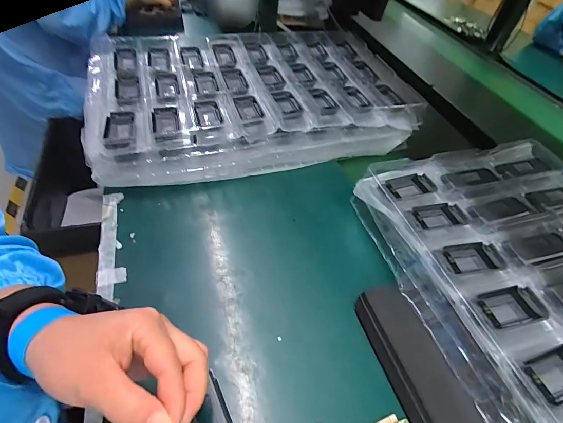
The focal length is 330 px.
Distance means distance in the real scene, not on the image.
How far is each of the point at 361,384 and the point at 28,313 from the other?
28.9 cm

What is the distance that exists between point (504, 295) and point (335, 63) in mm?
478

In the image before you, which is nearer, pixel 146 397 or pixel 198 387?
pixel 146 397

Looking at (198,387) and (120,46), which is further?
(120,46)

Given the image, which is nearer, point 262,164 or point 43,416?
point 43,416

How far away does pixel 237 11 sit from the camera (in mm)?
828

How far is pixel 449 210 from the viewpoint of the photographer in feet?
1.35

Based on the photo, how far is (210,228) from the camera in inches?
17.87

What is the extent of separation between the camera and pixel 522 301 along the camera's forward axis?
1.075ft

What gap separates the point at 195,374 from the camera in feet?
0.75

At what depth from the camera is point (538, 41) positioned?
3.573 feet

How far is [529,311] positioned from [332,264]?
203 millimetres

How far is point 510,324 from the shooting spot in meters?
0.31

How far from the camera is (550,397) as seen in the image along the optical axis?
0.27 metres

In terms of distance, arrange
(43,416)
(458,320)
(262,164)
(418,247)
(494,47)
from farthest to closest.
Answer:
(494,47) → (262,164) → (418,247) → (458,320) → (43,416)

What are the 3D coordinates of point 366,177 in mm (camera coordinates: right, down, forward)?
(118, -47, 458)

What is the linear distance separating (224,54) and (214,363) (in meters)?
0.53

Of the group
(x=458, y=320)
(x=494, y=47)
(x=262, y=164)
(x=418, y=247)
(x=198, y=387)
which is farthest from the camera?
(x=494, y=47)

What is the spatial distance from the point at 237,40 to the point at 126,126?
324 mm

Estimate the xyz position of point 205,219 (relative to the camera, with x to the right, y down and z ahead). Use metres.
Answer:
(-0.107, 0.011, 0.468)

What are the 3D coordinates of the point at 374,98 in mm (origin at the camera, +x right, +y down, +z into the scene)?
(161, -197, 574)

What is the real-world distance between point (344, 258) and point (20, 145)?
3.419ft

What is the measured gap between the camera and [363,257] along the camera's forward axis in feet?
1.37
